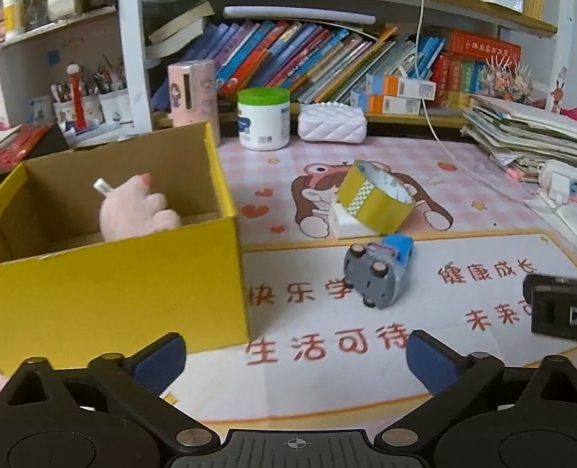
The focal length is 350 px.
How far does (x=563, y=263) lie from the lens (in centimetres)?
34.9

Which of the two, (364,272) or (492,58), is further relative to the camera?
(492,58)

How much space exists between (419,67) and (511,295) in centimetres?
58.4

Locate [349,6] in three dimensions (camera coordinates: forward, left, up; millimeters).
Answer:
(647, -129, 505)

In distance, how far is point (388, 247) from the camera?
0.319 metres

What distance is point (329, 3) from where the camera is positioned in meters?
0.640

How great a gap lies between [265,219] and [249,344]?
18.4 centimetres

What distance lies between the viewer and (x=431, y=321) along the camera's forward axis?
286mm

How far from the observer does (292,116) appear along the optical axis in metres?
0.659

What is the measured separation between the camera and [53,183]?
0.340 meters

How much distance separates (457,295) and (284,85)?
0.572m

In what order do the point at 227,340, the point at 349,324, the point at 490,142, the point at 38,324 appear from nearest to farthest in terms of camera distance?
the point at 38,324
the point at 227,340
the point at 349,324
the point at 490,142

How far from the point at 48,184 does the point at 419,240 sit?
0.442 m

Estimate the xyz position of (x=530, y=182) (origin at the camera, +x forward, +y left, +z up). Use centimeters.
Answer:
(53.9, -45.0, 10.2)

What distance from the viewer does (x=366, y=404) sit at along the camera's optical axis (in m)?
0.224

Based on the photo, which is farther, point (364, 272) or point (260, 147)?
point (260, 147)

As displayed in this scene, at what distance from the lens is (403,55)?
674 millimetres

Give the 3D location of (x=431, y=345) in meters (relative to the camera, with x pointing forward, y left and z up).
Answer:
(0.112, -0.050, -0.039)

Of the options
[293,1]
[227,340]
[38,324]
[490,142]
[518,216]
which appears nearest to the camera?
[38,324]

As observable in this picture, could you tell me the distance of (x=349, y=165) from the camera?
557 mm

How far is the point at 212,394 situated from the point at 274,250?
0.175 meters

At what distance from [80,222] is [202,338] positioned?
0.244 m

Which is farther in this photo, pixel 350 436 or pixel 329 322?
pixel 329 322
